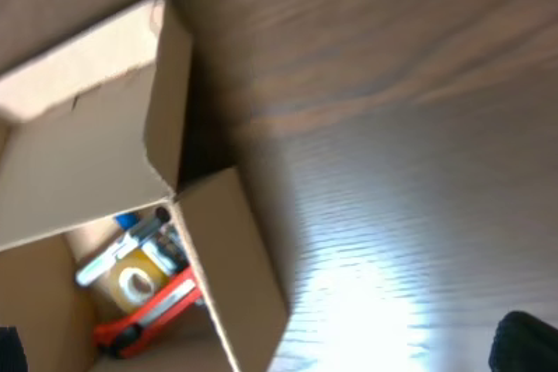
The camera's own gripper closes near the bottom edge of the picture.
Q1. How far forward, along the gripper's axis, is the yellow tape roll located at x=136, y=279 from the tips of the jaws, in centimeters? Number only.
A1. 25.8

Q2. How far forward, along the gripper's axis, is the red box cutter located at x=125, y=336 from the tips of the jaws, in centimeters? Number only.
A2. 23.0

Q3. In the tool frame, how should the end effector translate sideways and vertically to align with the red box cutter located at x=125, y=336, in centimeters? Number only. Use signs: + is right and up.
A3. -10.5, -20.1

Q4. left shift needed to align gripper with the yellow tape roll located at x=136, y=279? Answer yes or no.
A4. Yes.

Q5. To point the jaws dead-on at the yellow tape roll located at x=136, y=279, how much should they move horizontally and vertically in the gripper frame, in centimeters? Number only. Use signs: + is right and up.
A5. -9.8, -16.1

